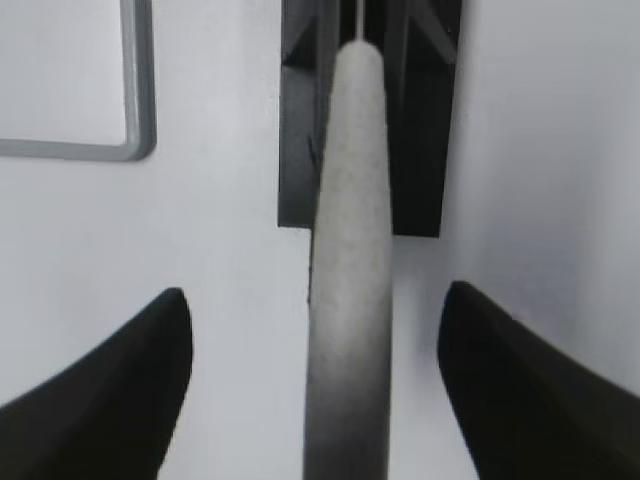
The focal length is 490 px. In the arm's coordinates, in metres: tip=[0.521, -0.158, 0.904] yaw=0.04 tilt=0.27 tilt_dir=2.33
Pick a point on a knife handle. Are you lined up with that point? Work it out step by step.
Knife handle: pixel (350, 241)
Where the gripper would land: (358, 218)
Gap right in the image ≈ 0.010 m
Gap up in the image ≈ 0.027 m (measured in the arm's xy plane; from this camera angle, the point appears below the landing spot)
Image right, in the arm's axes = (cos(yaw), sin(yaw)) = (cos(0.04), sin(0.04)) = (0.999, 0.040)
Image up, in the arm's axes = (-sin(yaw), cos(yaw)) = (-0.040, 0.999)
Move = gap right × image right + gap up × image up = 0.010 × (0.999, 0.040) + 0.027 × (-0.040, 0.999) = (0.009, 0.027) m
Target = tip + move = (0.521, -0.158) + (0.009, 0.027) = (0.530, -0.131) m
Length of the move = √(0.009² + 0.027²) = 0.028 m
Lined up (within 0.02 m)? 0.028 ≥ 0.02, so no
